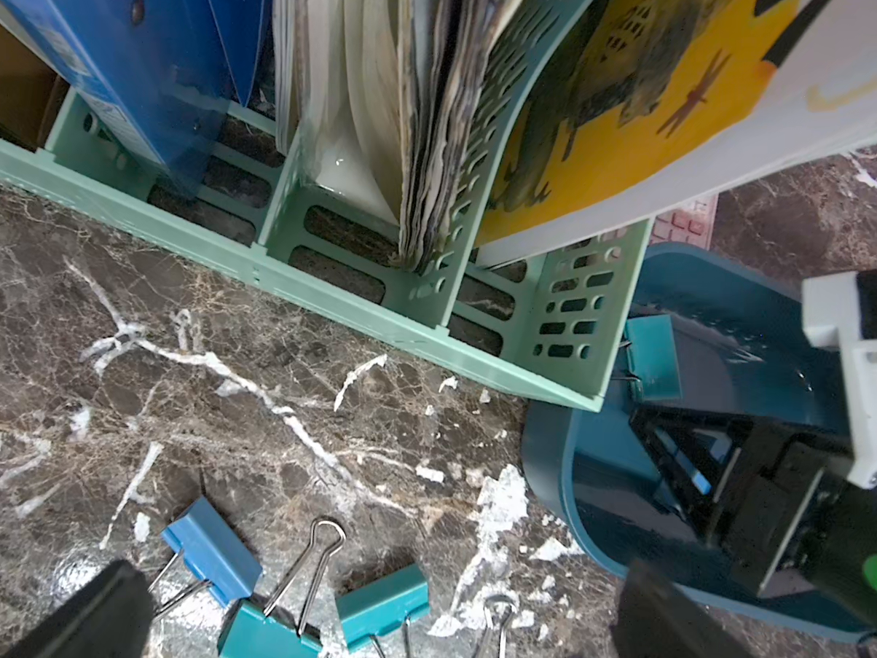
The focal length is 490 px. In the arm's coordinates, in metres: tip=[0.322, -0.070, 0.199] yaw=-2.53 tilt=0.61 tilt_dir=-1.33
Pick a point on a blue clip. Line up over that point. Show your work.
Blue clip: at (202, 540)
Spot straight below the gripper: (296, 439)
Gap right in the image ≈ -0.048 m
Gap up in the image ≈ -0.042 m
Image right, in the arm's axes = (cos(yaw), sin(yaw)) = (cos(-2.53), sin(-2.53)) = (-0.819, -0.574)
Image up, in the arm's axes = (-sin(yaw), cos(yaw)) = (0.574, -0.819)
Move = gap right * image right + gap up * image up = -0.048 * (-0.819, -0.574) + (-0.042) * (0.574, -0.819) = (0.015, 0.062) m
Goal = tip + move = (0.322, -0.070) + (0.015, 0.062) = (0.337, -0.008) m
Length of the move = sqrt(0.015^2 + 0.062^2) = 0.064 m
Already lined up (within 0.02 m)? 0.064 >= 0.02, so no
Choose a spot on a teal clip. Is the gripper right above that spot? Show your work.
Teal clip: at (274, 652)
Spot straight below the gripper: (296, 439)
Gap right in the image ≈ -0.011 m
Gap up in the image ≈ -0.101 m
Image right, in the arm's axes = (cos(yaw), sin(yaw)) = (cos(-2.53), sin(-2.53)) = (-0.819, -0.574)
Image up, in the arm's axes = (-sin(yaw), cos(yaw)) = (0.574, -0.819)
Move = gap right * image right + gap up * image up = -0.011 * (-0.819, -0.574) + (-0.101) * (0.574, -0.819) = (-0.049, 0.089) m
Goal = tip + move = (0.322, -0.070) + (-0.049, 0.089) = (0.273, 0.019) m
Length of the move = sqrt((-0.049)^2 + 0.089^2) = 0.102 m
Lined up (within 0.02 m)? 0.102 >= 0.02, so no
